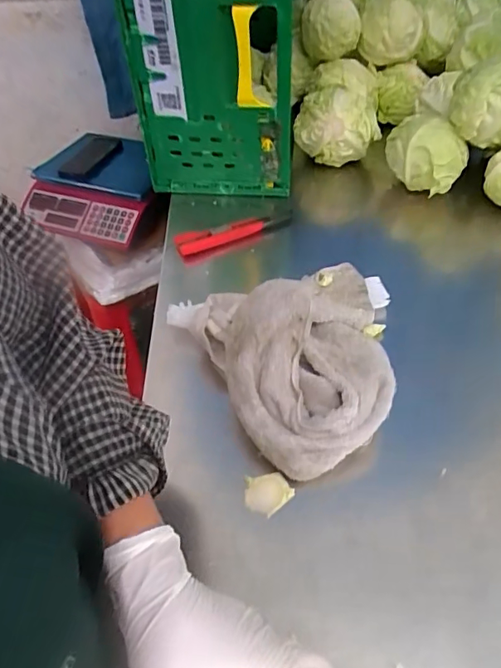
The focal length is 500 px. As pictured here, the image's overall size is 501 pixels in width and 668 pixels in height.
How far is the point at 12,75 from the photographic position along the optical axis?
124.4cm

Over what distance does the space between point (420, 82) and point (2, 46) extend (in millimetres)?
970

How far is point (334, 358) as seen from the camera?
505mm

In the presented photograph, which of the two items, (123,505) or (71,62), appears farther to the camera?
(71,62)

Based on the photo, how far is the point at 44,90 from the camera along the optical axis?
126.3 centimetres

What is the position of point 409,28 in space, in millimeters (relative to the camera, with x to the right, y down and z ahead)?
(268, -513, 833)

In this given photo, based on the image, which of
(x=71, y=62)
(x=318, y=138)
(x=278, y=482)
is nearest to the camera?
(x=278, y=482)

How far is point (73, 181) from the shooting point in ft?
3.635

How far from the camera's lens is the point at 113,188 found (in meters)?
1.092

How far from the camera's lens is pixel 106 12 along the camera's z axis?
933 mm

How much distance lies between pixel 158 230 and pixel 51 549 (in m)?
0.960

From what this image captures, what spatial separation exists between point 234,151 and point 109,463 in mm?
547

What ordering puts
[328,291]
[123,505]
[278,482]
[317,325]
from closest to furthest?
1. [123,505]
2. [278,482]
3. [317,325]
4. [328,291]

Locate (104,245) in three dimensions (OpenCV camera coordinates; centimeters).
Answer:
(-31.1, -19.0, 109.4)

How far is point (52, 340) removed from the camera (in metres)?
0.325

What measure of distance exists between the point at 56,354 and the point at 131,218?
2.641 ft

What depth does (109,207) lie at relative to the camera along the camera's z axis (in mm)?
1088

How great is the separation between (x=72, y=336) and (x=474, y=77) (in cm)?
67.0

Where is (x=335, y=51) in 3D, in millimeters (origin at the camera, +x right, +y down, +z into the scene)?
(147, -486, 858)

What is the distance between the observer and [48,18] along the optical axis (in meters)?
1.159

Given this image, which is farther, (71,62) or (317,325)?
(71,62)

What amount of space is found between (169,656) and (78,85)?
1.301 m

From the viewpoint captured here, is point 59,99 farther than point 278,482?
Yes
